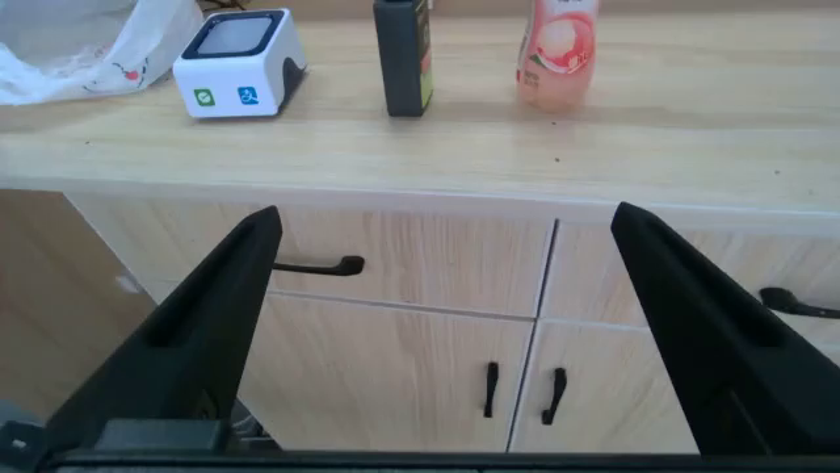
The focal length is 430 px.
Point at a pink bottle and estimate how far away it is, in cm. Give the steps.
Pixel: (558, 55)
Opposite edges: (519, 50), (595, 58)
Size in the image = √((595 - 519)² + (58 - 50)²) = 76 px
True size ≈ 6.3 cm
Depth = focal length · true size / size in the image = 430 · 6.3 / 76 = 35.6 cm
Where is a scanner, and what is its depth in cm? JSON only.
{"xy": [239, 65], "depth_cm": 39.5}
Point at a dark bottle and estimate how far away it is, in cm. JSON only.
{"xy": [403, 59], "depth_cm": 36.6}
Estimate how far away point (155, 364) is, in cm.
7.1
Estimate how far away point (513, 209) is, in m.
0.326
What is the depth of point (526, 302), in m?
0.414
